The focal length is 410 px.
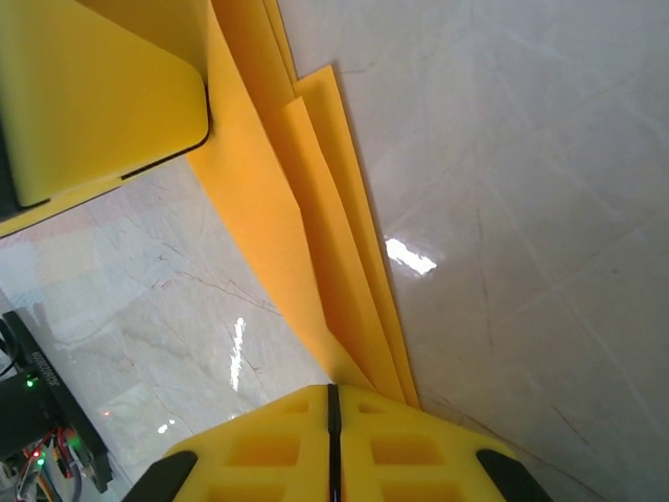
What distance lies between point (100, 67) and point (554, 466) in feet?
0.320

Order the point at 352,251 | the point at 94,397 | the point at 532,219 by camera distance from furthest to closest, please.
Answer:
the point at 94,397 → the point at 352,251 → the point at 532,219

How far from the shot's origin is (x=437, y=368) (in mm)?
74

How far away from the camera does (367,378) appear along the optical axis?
0.272 ft

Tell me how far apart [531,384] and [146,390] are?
185mm

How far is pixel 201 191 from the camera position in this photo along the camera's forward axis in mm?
106

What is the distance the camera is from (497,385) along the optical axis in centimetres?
6.6

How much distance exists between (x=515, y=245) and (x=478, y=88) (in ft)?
0.071

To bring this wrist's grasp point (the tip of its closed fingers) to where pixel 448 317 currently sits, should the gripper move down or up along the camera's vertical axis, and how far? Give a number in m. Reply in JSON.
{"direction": "up", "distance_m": 0.024}

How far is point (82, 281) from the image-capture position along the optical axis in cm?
21.0

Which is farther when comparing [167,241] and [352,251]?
[167,241]

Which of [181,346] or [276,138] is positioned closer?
[276,138]

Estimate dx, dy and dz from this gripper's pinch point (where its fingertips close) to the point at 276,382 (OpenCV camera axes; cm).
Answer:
(-1.6, 0.0, 2.0)

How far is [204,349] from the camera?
0.137 meters

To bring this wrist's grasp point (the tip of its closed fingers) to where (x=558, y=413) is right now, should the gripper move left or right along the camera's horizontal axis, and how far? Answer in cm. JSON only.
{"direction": "right", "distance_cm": 3.3}

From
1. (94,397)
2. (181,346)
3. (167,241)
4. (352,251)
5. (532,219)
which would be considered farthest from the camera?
(94,397)

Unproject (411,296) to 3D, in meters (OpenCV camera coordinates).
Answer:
(0.014, 0.008, 0.072)

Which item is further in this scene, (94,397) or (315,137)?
(94,397)

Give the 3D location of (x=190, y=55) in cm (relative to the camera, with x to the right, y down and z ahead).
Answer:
(-2.7, -3.8, 7.9)

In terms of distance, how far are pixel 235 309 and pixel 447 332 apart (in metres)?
0.064

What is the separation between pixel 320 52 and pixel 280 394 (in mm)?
86

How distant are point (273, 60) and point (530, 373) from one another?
67 mm

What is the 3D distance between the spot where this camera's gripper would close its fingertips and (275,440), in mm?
25

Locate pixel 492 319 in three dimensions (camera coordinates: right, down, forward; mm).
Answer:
(25, 10, 63)

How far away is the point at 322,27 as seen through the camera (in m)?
0.066

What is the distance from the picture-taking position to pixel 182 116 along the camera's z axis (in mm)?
80

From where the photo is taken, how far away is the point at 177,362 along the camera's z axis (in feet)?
0.517
